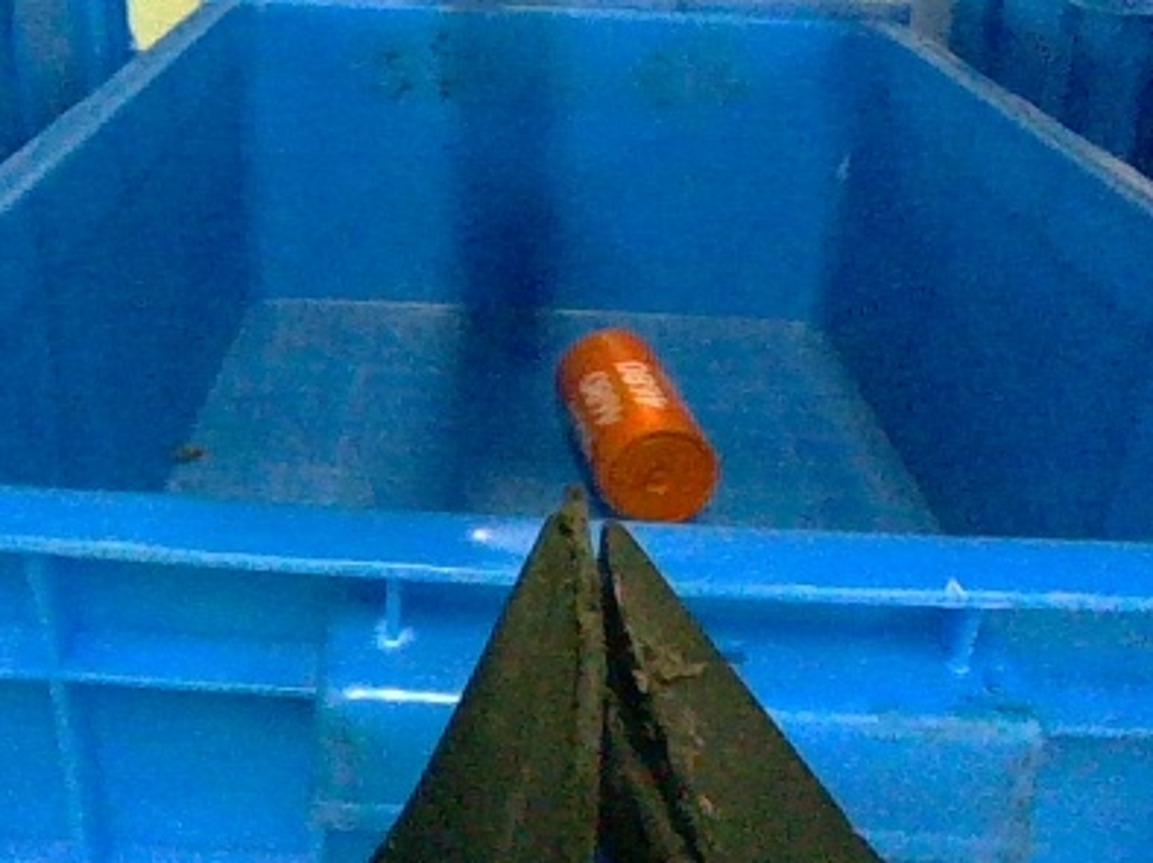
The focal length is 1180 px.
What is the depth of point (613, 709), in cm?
7.6
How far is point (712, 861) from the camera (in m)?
0.067
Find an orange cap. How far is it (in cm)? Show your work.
Pixel: (633, 425)
Edges: (583, 461), (682, 400)
Size in pixels = √((682 − 583)² + (461 − 400)²) = 116 px
True size ≈ 4.5 cm
Distance = focal length × true size / size in pixels = 1180 × 4.5 / 116 = 45.8 cm
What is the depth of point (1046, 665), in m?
0.174
